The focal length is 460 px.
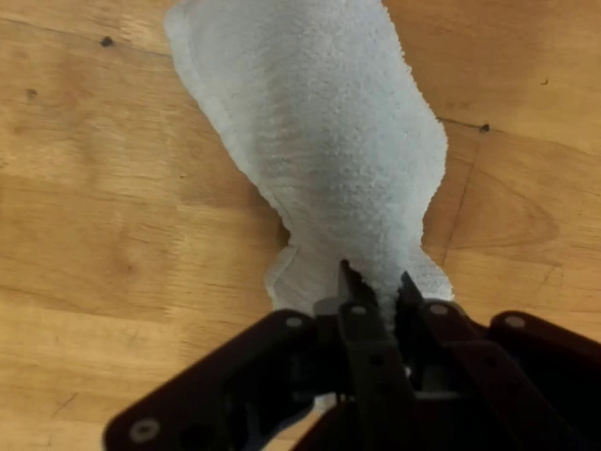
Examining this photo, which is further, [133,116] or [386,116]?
[133,116]

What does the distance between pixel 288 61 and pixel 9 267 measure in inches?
8.21

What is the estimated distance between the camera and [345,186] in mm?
153

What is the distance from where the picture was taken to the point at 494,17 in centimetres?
25.5

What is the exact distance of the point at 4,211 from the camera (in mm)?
249

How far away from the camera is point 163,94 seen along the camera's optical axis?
9.60 inches

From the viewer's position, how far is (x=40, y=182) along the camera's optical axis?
248 mm

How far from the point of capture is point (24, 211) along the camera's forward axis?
0.251m

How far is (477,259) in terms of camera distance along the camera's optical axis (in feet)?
0.982

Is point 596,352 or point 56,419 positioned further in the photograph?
point 56,419

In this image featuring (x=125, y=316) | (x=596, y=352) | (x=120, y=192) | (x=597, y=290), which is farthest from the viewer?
(x=597, y=290)

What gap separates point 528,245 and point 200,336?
0.218 meters

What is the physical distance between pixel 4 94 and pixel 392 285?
0.715ft

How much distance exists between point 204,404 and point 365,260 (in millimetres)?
78

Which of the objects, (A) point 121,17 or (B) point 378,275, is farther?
(A) point 121,17

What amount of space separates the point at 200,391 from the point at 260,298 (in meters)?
0.192

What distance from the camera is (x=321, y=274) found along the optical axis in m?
0.167

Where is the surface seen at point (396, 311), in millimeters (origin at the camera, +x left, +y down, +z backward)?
(-30, 27, -146)

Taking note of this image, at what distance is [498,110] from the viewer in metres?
0.272

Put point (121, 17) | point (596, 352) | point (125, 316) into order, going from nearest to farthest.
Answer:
point (596, 352), point (121, 17), point (125, 316)

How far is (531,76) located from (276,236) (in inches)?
6.84

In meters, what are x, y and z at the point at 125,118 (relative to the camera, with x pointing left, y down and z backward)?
(0.094, -0.057, -0.244)

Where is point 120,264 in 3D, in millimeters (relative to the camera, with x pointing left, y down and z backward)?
(106, 23, -267)
